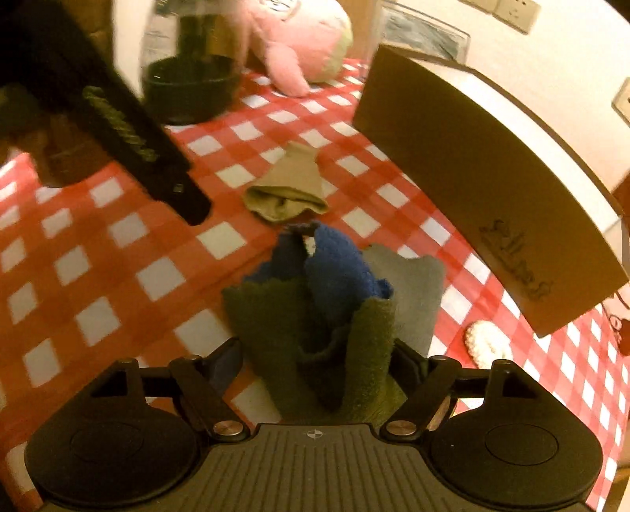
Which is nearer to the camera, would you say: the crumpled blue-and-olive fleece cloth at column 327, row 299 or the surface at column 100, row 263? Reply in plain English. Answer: The crumpled blue-and-olive fleece cloth at column 327, row 299 is closest.
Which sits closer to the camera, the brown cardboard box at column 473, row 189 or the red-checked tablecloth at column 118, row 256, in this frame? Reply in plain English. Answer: The red-checked tablecloth is nearer the lens.
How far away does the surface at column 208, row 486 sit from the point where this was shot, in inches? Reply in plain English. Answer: Its depth is about 1.5 inches.
